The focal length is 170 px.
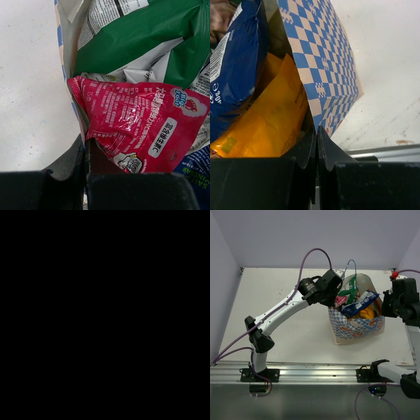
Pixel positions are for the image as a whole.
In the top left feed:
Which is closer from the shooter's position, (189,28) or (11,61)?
(189,28)

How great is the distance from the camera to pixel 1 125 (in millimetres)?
368

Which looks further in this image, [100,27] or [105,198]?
[100,27]

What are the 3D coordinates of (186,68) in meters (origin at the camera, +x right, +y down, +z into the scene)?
(0.070, -0.032, 0.148)

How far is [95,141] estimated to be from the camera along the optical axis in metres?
0.116

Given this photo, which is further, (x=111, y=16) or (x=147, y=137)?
(x=111, y=16)

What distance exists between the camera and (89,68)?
5.72 inches

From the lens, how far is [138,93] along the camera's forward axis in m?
0.120

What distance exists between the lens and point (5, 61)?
35.5 centimetres

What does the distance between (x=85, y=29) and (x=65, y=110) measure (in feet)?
0.858

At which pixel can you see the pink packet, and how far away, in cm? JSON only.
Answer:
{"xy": [142, 127], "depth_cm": 11.7}

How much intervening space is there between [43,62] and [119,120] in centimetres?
31.4

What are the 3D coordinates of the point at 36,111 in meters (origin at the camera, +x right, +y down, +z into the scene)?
(-0.155, 0.014, 0.380)

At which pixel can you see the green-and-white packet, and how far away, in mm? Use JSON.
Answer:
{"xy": [138, 44], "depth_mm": 146}

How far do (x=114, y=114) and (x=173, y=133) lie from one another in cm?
4.6

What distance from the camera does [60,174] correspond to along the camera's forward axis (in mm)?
65

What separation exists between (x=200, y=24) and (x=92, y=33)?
0.091 meters

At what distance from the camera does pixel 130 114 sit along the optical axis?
115 millimetres

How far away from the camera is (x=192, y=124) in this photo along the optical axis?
0.126 metres
